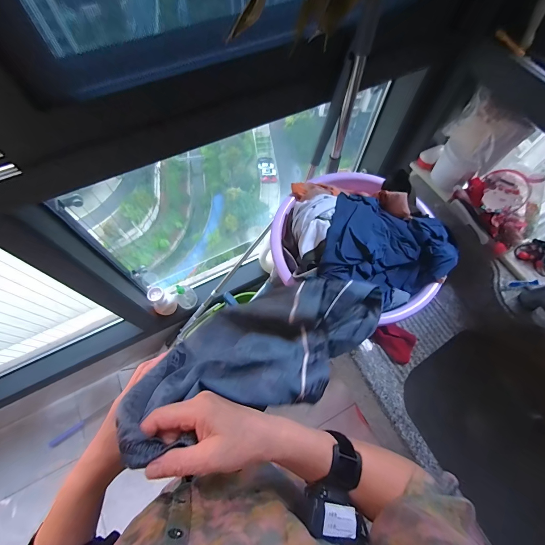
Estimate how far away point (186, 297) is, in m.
1.180
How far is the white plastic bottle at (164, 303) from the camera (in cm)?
116.5
